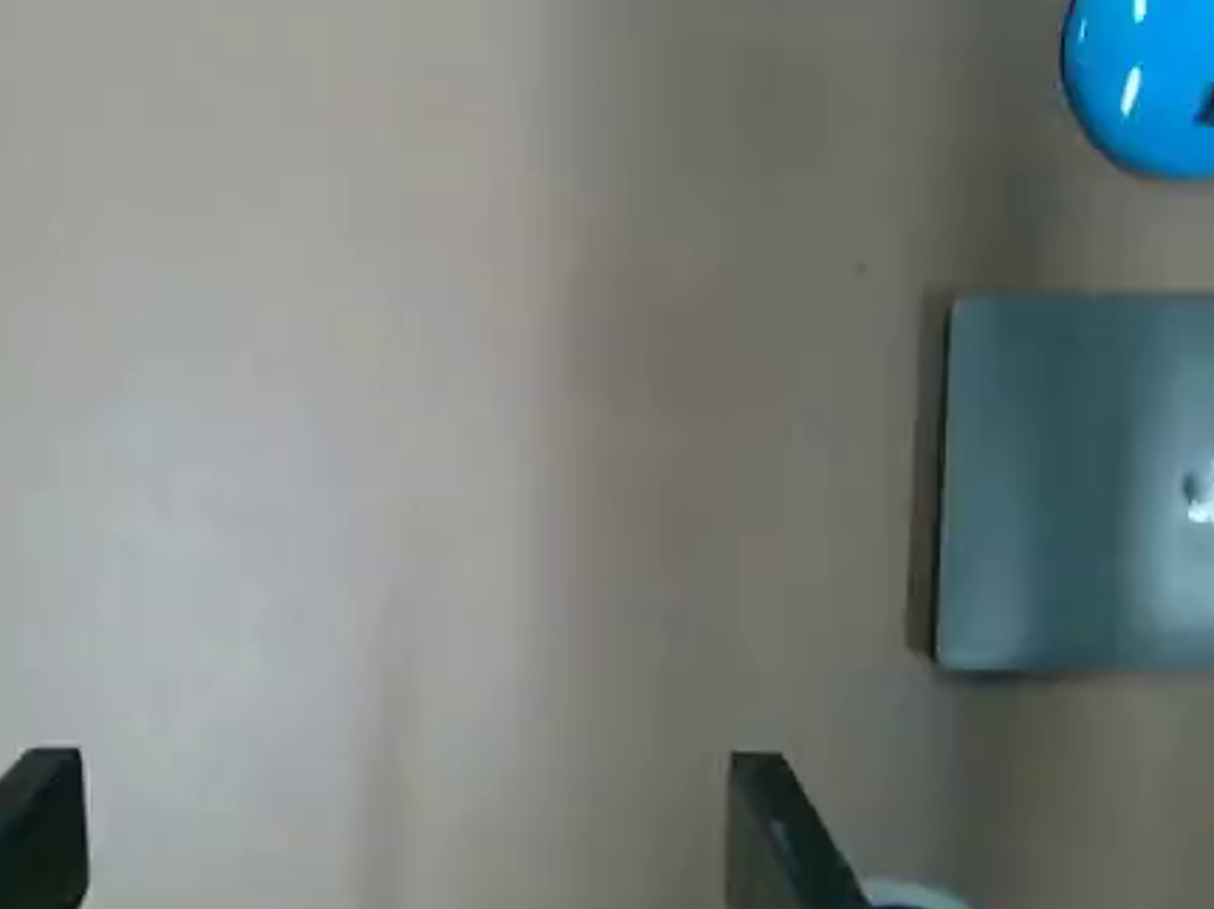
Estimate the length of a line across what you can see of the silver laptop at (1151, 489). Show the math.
True size ≈ 20.9 cm
Endpoints: (1151, 297), (1151, 664)
Apparent size = 664 - 297 = 367 px
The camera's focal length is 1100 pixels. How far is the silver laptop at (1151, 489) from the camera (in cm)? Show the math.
Depth = focal length · true size / apparent size = 1100 · 20.9 / 367 = 62.6 cm
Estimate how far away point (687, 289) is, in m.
0.611
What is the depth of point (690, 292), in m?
0.611
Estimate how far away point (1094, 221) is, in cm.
61.8
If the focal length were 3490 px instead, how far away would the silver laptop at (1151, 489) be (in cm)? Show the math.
Depth = focal length · true size / apparent size = 3490 · 20.9 / 367 = 198.7 cm
